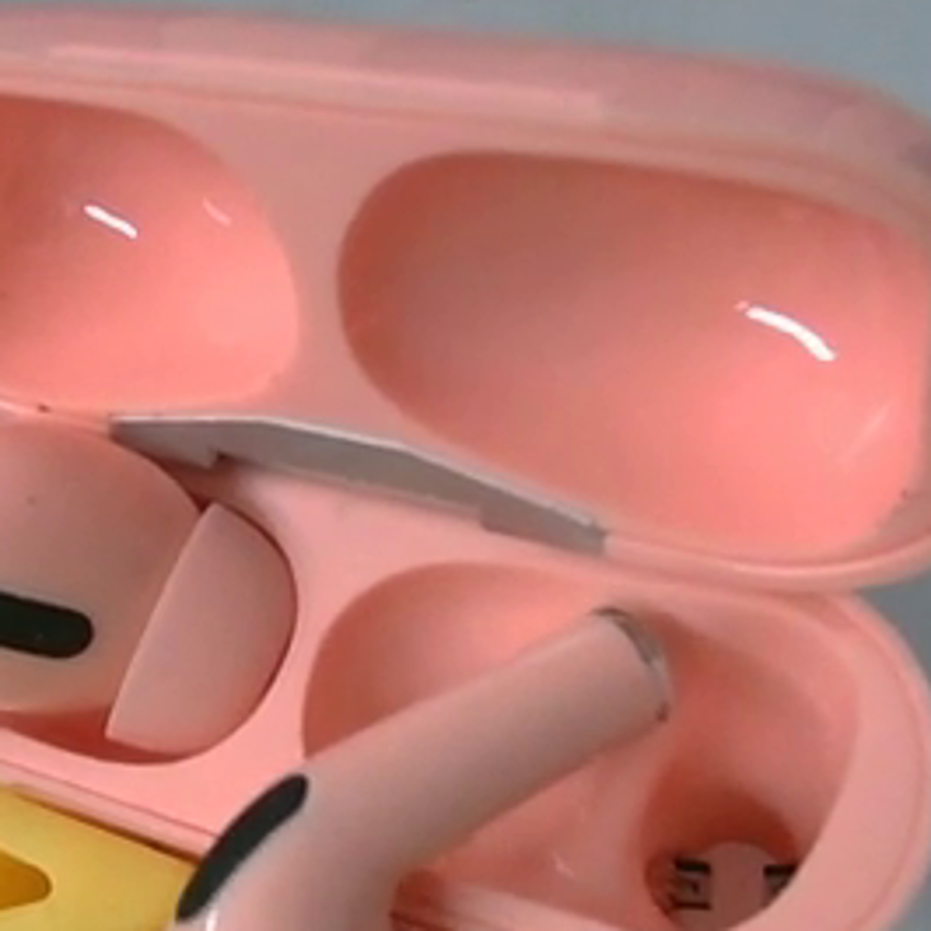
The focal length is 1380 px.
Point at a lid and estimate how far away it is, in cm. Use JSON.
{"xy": [691, 313], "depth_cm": 5.7}
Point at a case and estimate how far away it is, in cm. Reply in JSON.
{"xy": [537, 330], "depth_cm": 6.0}
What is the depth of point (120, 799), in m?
0.069
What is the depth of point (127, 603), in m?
0.067
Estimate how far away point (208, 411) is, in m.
0.068
